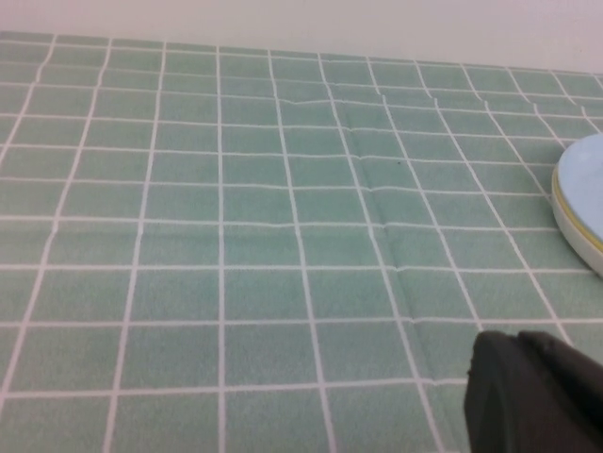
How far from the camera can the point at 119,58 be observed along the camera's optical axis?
0.558 m

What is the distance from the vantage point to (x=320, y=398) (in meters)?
0.297

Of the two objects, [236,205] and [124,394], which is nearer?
[124,394]

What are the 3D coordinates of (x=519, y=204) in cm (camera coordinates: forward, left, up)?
(45.0, -17.6, 2.4)

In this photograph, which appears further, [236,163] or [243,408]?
[236,163]

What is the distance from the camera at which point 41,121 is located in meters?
0.460

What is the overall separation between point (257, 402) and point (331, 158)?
237mm

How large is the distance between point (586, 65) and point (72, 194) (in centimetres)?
58.3

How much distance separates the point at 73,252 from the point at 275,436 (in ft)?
0.566

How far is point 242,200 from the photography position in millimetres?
413

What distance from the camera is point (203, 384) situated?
0.296 meters

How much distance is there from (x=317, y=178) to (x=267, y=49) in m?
0.232

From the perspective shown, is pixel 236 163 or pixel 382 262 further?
pixel 236 163

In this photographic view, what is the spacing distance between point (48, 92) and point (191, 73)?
0.429 feet

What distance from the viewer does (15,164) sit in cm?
41.4

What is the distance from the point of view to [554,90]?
624 mm

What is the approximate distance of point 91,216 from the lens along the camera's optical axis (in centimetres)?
38.2

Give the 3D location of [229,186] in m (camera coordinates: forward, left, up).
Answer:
(0.424, 0.049, 0.036)

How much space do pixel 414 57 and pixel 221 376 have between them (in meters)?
0.463

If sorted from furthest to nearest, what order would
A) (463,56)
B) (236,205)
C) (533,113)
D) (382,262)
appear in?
1. (463,56)
2. (533,113)
3. (236,205)
4. (382,262)

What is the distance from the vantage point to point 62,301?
1.071 ft

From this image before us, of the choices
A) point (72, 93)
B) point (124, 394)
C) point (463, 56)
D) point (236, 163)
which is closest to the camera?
point (124, 394)

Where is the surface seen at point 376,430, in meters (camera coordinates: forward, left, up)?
(0.287, -0.041, -0.097)
